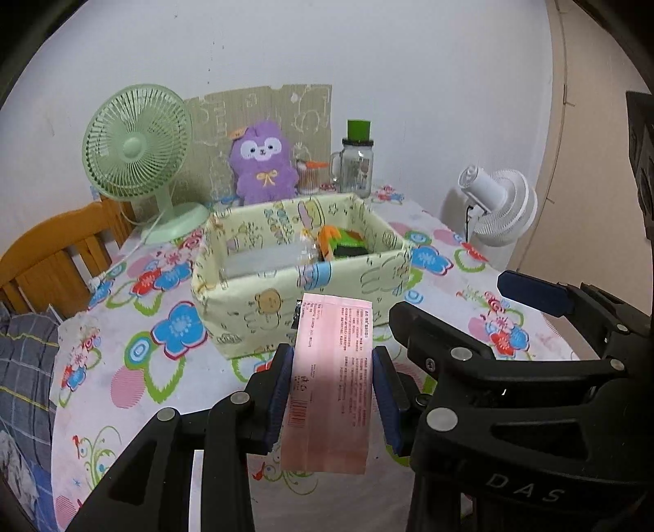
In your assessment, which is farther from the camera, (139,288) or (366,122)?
(366,122)

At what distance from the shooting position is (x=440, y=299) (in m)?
0.307

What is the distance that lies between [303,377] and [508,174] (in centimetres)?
89.8

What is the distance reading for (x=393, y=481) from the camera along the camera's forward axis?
15.1 cm

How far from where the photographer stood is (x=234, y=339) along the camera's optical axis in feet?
0.689

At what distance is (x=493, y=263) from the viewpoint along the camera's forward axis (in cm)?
112.3

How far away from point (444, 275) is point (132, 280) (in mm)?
511

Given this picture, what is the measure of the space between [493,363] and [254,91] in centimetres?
65.3

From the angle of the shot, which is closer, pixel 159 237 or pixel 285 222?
pixel 285 222

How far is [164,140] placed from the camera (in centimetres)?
29.3

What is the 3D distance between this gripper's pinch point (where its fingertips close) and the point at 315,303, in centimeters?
2.7

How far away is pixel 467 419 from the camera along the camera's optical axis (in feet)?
0.152

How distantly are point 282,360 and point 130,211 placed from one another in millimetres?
675

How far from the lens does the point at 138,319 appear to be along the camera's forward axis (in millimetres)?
270

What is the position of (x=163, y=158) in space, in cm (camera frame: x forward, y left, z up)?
(31.2, 27.8, 21.4)

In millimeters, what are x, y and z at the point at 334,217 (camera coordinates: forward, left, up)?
(329, -7, 92)

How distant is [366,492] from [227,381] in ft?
0.535

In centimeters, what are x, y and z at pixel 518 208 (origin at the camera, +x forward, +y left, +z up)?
(56.8, -56.4, 23.2)

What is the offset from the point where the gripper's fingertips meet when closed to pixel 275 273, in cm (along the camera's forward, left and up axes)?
(5.5, 4.0, 4.4)

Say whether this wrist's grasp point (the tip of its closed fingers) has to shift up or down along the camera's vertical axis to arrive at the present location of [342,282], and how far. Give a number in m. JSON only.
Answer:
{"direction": "up", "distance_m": 0.037}

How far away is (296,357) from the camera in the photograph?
0.371 ft

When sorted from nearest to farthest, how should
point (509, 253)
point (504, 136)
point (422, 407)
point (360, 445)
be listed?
point (422, 407)
point (360, 445)
point (504, 136)
point (509, 253)

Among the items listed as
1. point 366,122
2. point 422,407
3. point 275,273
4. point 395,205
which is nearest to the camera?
point 422,407

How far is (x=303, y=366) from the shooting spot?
0.111 m

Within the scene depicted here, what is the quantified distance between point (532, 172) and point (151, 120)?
1.461m

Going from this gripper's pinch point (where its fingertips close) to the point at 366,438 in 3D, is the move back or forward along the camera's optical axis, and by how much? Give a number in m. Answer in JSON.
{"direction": "back", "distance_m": 0.035}

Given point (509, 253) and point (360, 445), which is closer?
point (360, 445)
